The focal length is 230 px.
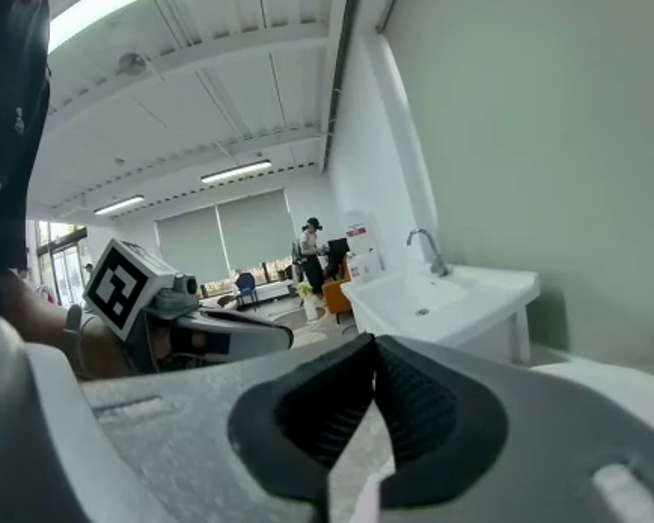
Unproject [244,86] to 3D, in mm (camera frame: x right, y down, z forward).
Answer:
(-985, -1855, 2041)

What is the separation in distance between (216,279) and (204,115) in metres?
3.75

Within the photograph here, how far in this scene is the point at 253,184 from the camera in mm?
4947

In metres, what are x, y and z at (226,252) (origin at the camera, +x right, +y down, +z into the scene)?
(-2.307, -0.165, 5.189)

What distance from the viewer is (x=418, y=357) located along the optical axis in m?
0.09

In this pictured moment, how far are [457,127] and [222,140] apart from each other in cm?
341.1

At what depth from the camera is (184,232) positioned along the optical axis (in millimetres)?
5111

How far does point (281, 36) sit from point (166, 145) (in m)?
2.41

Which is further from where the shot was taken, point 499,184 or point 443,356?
point 499,184

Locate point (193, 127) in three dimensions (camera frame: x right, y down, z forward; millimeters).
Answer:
(-1844, -1681, 2563)

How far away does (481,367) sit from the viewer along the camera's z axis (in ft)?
0.23

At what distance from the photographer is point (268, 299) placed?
16.917 ft

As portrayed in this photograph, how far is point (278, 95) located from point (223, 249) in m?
3.76

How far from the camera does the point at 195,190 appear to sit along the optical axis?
4.82 metres

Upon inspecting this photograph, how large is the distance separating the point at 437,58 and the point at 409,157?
0.61m

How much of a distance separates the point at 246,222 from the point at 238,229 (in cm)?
24.5

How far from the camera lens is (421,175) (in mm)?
1272

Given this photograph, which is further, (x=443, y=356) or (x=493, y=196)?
(x=493, y=196)

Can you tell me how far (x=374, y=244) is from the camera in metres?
2.33

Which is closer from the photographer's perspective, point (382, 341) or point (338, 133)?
point (382, 341)

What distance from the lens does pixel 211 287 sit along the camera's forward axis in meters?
5.27

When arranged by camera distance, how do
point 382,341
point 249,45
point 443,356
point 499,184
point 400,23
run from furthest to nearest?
point 249,45 → point 400,23 → point 499,184 → point 382,341 → point 443,356

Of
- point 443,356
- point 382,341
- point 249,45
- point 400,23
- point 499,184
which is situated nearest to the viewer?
point 443,356
